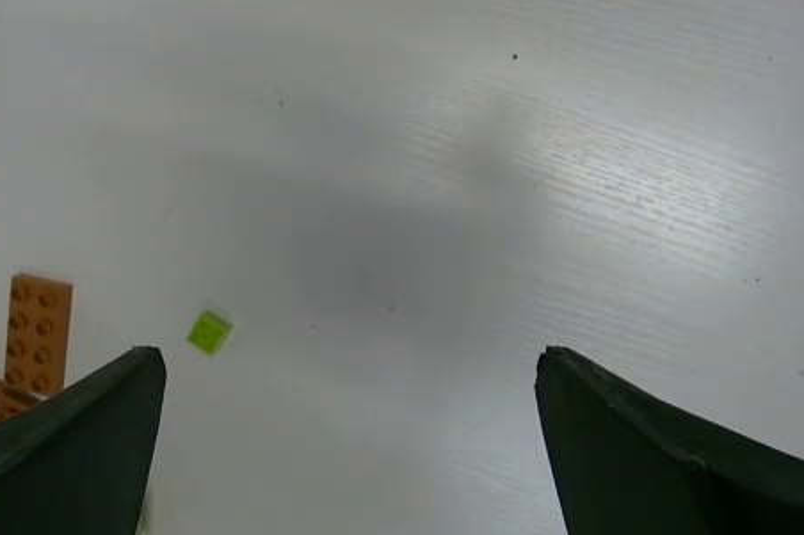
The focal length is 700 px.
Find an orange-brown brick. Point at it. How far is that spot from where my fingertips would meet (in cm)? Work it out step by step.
Where the fingertips would meet: at (348, 361), depth ≈ 14.9 cm
Orange-brown brick: at (38, 303), depth ≈ 37.0 cm
Ahead = object depth − fingertip depth = 37.0 − 14.9 = 22.1 cm
Right of the fingertips ≈ -16.9 cm
Down from the fingertips ≈ 0.2 cm
Total distance = √(ahead² + right² + down²) = √(22.1² + (-16.9)² + 0.2²) = 27.8 cm
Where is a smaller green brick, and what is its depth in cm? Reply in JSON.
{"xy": [212, 329], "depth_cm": 35.7}
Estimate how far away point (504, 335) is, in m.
0.339
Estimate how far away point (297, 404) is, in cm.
36.4
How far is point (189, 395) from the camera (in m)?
0.374
